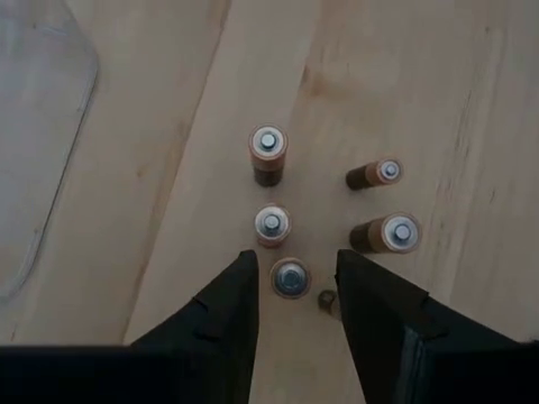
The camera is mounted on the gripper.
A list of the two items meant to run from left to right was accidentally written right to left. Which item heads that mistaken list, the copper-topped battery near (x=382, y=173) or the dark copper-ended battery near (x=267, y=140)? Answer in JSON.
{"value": "the copper-topped battery"}

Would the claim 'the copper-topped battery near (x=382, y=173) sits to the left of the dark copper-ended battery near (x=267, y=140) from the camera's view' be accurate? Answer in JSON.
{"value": "no"}

